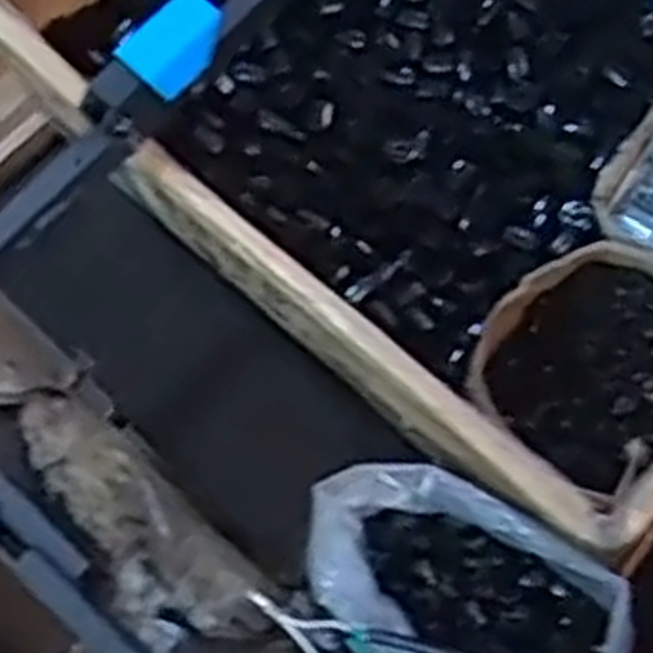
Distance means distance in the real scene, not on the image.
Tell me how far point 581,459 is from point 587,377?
2.14 inches

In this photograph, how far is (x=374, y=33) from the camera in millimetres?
893

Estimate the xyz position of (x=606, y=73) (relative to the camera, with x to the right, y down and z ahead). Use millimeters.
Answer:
(192, -174, 850)

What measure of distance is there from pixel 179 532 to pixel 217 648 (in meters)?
0.065

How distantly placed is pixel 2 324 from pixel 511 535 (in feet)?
0.998

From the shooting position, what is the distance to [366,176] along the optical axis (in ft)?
2.815

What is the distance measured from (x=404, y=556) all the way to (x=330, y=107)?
0.330 meters

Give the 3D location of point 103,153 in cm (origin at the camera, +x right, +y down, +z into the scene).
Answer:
(-11.9, -9.4, 69.2)

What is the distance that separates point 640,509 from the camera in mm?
649

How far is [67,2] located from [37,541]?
0.420 meters

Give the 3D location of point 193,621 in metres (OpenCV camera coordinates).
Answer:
(-0.064, 0.144, 0.638)

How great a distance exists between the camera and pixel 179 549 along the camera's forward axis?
67.0cm

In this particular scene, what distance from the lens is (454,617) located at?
2.246 ft

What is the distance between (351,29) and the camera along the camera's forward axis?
2.913ft

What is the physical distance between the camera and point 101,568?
64.0 centimetres

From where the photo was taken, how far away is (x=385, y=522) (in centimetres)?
69.2

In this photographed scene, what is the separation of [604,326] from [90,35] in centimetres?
42.6

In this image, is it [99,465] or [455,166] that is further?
[455,166]

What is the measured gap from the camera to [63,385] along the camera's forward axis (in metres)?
0.710

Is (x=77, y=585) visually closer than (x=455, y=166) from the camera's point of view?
Yes

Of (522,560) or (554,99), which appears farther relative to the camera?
(554,99)
